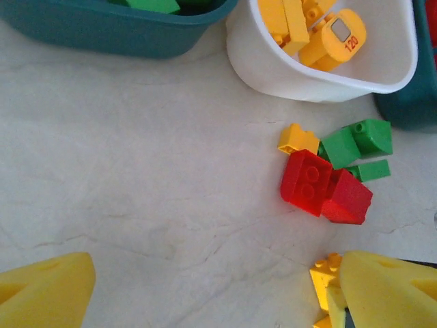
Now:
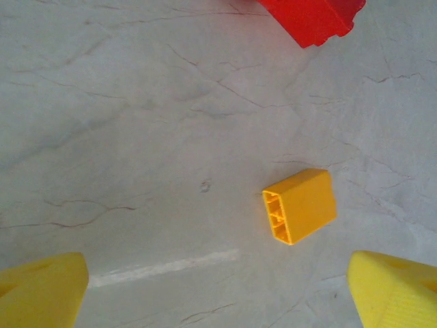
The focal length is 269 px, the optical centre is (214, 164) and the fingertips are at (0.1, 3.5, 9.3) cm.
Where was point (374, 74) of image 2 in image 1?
[385, 229]
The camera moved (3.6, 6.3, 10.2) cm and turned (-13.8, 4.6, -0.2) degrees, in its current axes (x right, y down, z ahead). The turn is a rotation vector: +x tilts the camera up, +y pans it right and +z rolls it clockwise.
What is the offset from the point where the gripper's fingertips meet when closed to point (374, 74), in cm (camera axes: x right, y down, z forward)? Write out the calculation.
In image 1: (385, 229)
Lens distortion: small
Without the rotation = (385, 229) rotated by (13.8, -4.6, 0.2) degrees = (352, 162)
Parallax in y = 162 - 74 = 88 px
Pixels from centre = 162 - 164 = -2 px
Depth = (focal length * move down - pixels from centre * move ahead) / parallax = (269 * 6.3 - (-2) * 10.2) / 88 = (1694.7 - (-20.4)) / 88 = 1715.1 / 88 = 19.5 cm
Right of the camera ≈ 11.8 cm
Down from the camera ≈ -6.6 cm
From the fingertips = (right, down, depth) - fingertips = (11.8, -6.6, 19.5) - (0.1, 3.5, 9.3) = (11.7, -10.1, 10.2) cm
Between the fingers? no
